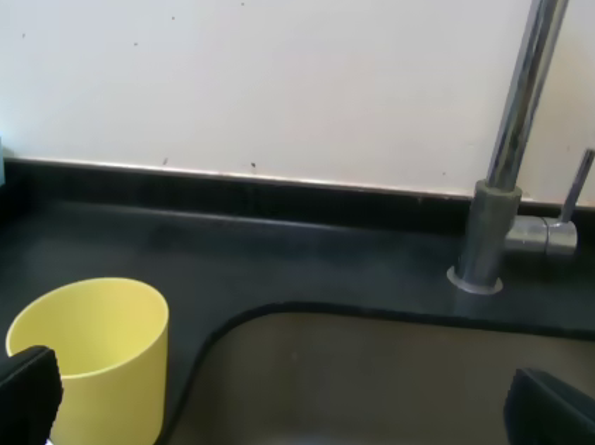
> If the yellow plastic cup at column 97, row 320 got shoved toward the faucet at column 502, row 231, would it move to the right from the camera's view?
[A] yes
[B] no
[A]
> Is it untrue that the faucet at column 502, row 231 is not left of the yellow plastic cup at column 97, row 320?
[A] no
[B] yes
[A]
